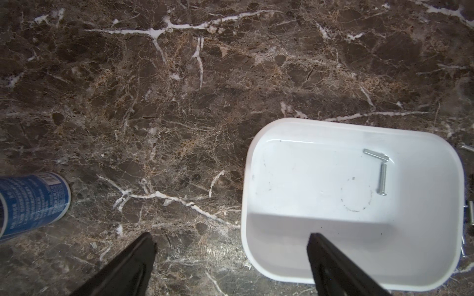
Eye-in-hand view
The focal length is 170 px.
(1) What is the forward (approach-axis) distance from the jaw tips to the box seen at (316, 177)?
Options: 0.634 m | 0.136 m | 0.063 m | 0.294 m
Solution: 0.136 m
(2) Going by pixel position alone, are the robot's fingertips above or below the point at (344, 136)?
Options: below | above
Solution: below
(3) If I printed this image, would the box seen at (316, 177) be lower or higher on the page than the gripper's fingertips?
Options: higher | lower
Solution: higher
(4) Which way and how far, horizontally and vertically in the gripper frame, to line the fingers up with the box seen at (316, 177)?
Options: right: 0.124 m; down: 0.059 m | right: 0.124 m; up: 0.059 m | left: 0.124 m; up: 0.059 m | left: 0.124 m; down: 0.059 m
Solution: right: 0.124 m; down: 0.059 m
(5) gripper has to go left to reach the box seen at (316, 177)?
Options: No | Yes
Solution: No
